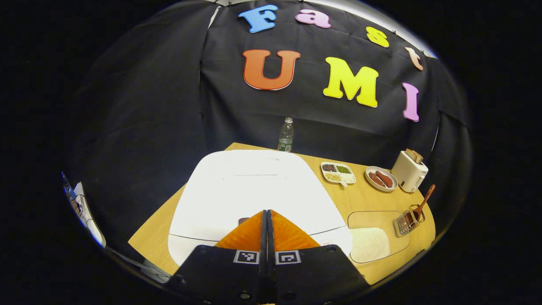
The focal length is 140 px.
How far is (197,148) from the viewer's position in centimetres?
76.2

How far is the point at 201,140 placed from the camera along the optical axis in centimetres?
77.3

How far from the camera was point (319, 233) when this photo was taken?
138 mm

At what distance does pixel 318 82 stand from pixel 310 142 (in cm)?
36.9

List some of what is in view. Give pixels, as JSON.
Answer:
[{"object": "rice tray", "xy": [373, 239]}, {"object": "cooker", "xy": [255, 188]}]

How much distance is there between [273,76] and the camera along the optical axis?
1.992 feet

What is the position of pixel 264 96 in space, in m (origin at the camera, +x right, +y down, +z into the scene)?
(-0.036, -0.324, 0.654)

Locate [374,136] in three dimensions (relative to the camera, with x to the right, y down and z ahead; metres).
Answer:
(0.603, -0.110, 0.641)

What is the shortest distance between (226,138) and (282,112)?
1.195 feet

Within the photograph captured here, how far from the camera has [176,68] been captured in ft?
1.466

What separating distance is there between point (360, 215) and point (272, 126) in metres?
0.609

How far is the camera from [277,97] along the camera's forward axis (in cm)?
65.0

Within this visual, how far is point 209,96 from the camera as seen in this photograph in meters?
0.682

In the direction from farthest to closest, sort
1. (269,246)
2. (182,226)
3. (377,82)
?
(377,82), (182,226), (269,246)

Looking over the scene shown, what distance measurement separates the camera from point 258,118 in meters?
0.709

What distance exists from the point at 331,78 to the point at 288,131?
0.428m

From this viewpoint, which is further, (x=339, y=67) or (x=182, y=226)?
(x=339, y=67)

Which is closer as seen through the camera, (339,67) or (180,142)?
(339,67)
